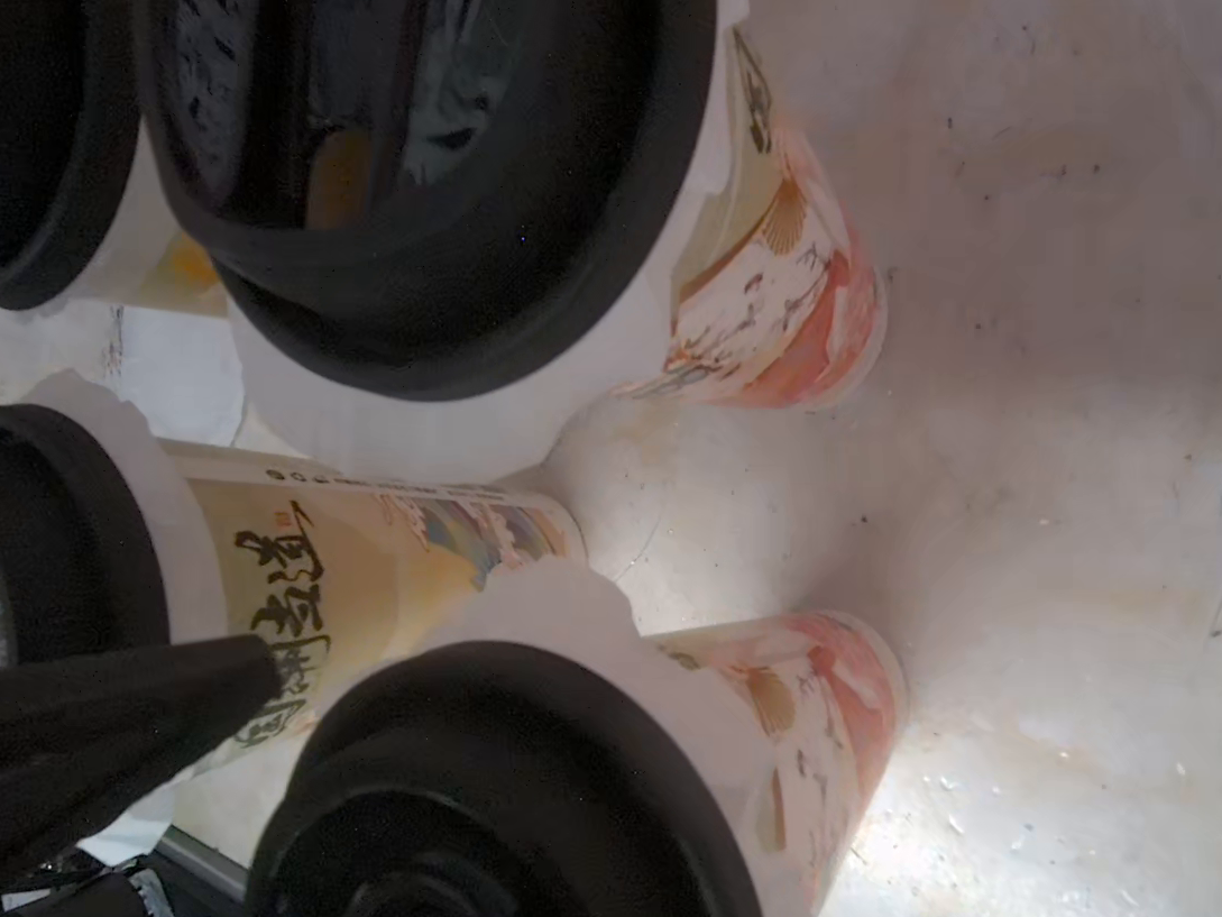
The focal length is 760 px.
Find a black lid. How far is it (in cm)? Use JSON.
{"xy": [425, 115], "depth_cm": 9.3}
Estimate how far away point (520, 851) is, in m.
0.10
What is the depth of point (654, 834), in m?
0.10
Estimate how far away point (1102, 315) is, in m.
0.23
